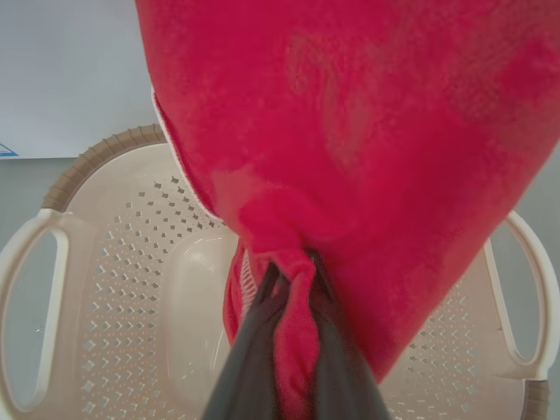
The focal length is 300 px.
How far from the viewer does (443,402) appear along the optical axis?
181 millimetres

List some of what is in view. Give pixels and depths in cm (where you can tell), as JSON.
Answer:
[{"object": "jersey", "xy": [378, 147]}, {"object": "washer", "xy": [41, 56], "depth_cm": 20.5}, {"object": "basket", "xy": [119, 267], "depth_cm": 24.0}]

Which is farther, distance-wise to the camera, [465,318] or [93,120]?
[93,120]

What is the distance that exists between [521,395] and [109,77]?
0.336 metres

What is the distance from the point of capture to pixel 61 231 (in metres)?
0.200

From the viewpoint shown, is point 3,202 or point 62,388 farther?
point 3,202

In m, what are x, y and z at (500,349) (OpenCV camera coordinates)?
(0.134, 0.085, 0.159)

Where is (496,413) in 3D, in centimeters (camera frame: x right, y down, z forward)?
(12.6, 11.8, 14.8)

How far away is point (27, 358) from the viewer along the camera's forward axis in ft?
0.932

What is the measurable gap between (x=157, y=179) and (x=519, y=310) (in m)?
0.415

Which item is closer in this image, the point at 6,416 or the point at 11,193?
the point at 6,416

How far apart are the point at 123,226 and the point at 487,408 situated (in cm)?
28.1

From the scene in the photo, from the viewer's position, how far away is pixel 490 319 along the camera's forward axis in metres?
0.169

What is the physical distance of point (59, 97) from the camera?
0.244 meters

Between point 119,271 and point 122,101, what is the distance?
0.137 meters

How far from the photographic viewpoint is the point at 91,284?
221mm

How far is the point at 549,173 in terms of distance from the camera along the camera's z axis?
38.3cm

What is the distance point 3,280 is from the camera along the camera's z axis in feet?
0.548
